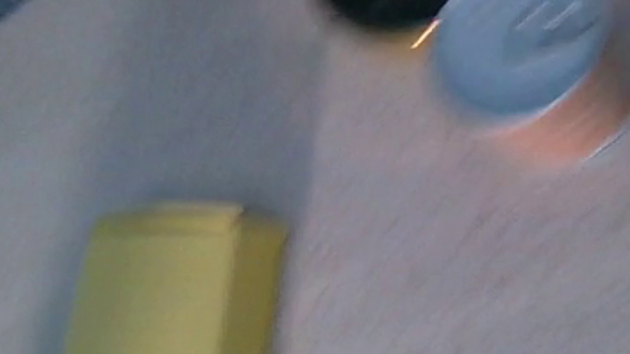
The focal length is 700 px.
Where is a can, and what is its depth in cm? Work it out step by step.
Location: (523, 50)
Endpoints: (438, 82), (611, 39)
Apparent size = sqrt((611 - 438)^2 + (82 - 39)^2) = 178 px
True size ≈ 7.1 cm
Depth = focal length * true size / apparent size = 700 * 7.1 / 178 = 27.9 cm
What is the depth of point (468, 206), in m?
0.34
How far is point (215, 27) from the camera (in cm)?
48.2
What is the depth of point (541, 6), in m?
0.28
